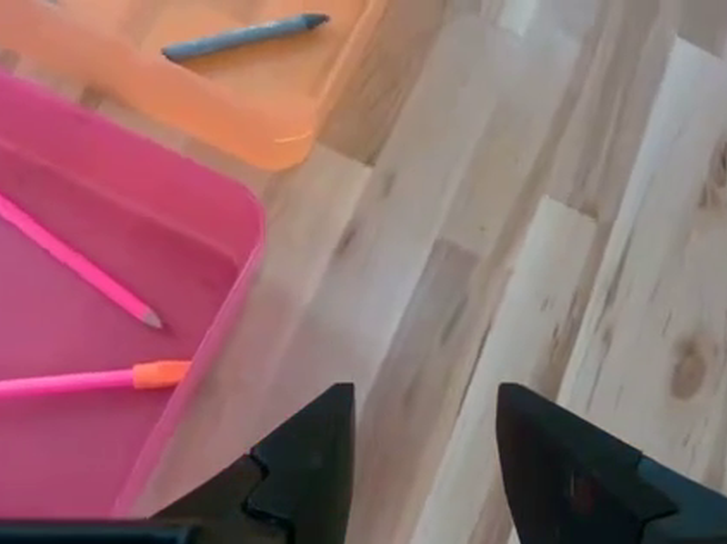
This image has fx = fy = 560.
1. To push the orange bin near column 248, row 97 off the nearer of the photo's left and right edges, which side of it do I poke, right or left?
right
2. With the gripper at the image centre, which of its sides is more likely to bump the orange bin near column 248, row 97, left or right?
left
